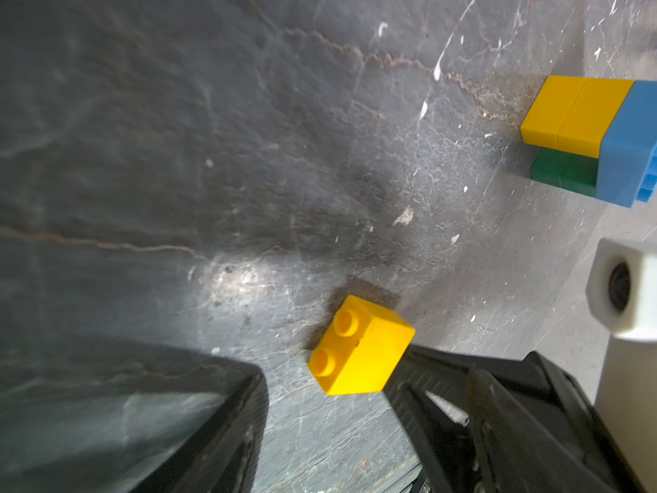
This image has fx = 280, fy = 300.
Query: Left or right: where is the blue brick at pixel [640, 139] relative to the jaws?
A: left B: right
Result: B
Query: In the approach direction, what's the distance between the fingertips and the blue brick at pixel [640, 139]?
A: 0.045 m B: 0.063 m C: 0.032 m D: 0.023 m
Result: B
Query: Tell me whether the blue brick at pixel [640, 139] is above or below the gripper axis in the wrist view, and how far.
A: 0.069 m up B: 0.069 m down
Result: A
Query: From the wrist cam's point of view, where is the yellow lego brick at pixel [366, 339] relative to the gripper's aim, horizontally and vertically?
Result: 0.000 m to the left, 0.008 m up
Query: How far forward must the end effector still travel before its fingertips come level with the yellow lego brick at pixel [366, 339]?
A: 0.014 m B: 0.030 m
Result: A
